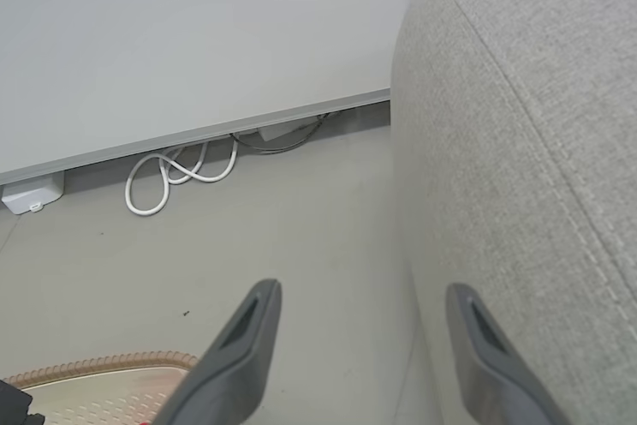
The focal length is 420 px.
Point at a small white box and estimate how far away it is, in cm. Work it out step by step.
Pixel: (25, 195)
Edges: (3, 202), (62, 187)
Size in pixels = √((62 − 3)² + (202 − 187)²) = 61 px
True size ≈ 9.9 cm
Distance = focal length × true size / size in pixels = 420 × 9.9 / 61 = 68.2 cm
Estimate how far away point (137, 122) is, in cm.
63.8
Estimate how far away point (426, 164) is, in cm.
24.1
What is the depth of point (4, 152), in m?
0.64
